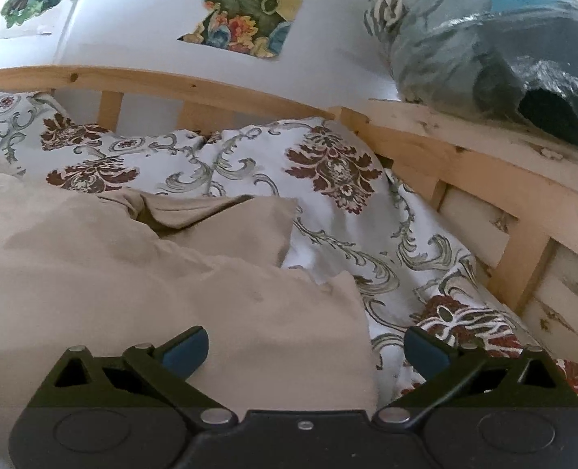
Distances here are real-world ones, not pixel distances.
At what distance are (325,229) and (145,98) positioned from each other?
0.491m

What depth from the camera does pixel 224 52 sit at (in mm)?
596

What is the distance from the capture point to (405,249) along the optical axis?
0.347 m

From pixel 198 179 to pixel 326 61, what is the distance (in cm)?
47.8

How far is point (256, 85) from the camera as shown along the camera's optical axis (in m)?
0.643

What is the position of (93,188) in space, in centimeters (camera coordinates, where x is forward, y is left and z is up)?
(33.7, 25.8, 6.5)

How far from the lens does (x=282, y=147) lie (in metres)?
0.451

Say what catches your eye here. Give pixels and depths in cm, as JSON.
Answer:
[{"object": "floral bedspread", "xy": [343, 203], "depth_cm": 40.6}]

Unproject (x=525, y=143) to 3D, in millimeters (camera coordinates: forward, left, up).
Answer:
(275, -284, 119)

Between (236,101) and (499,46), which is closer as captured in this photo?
(499,46)

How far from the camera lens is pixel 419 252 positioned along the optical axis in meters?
0.323

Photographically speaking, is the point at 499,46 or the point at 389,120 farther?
the point at 389,120

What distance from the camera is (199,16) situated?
54.5 centimetres

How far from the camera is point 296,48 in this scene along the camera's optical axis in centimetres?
62.6

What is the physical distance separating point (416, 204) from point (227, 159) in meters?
0.273

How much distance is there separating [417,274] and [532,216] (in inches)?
5.73

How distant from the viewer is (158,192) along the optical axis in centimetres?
37.1

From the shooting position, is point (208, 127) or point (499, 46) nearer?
point (499, 46)
